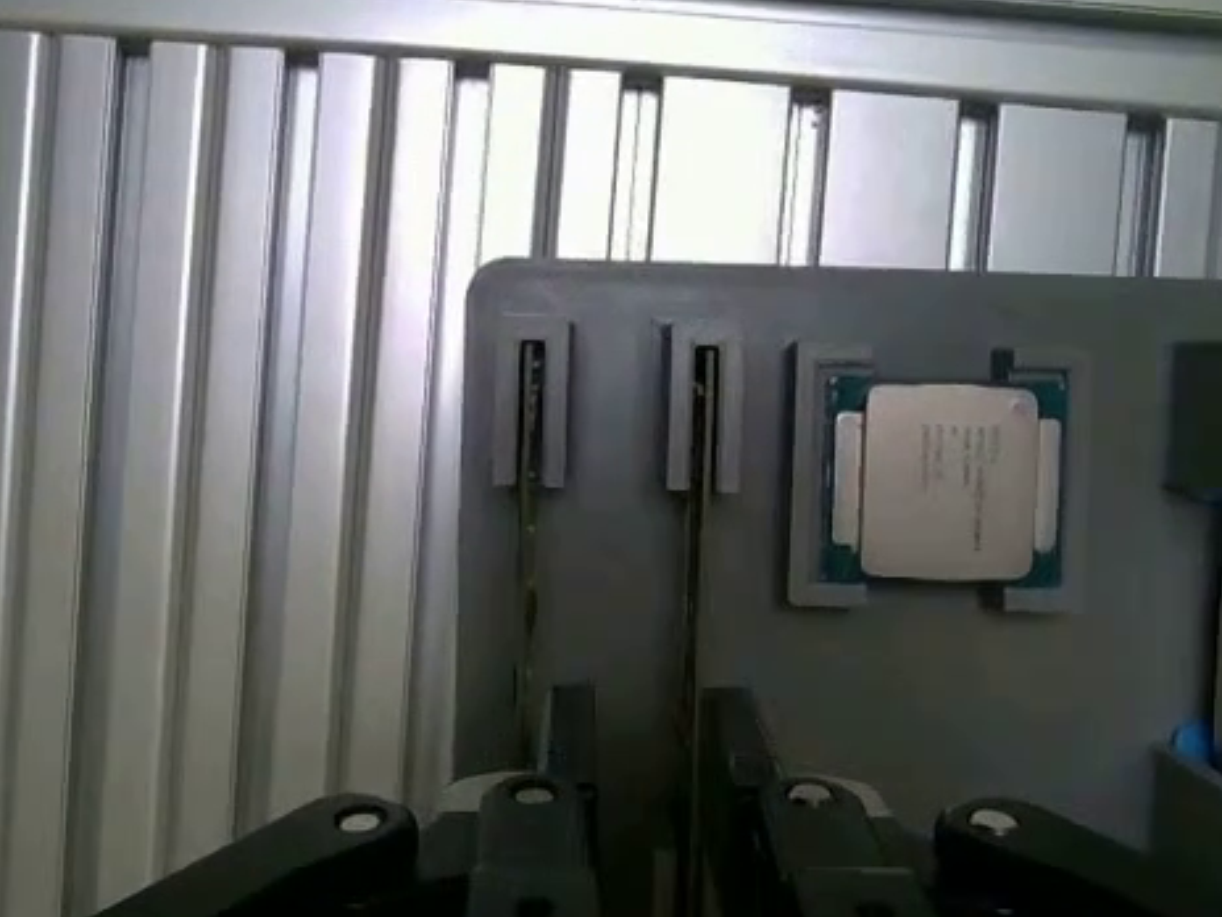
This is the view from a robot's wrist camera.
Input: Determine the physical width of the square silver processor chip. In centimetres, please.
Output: About 3.8 cm.
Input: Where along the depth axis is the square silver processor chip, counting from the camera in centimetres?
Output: About 22.1 cm.
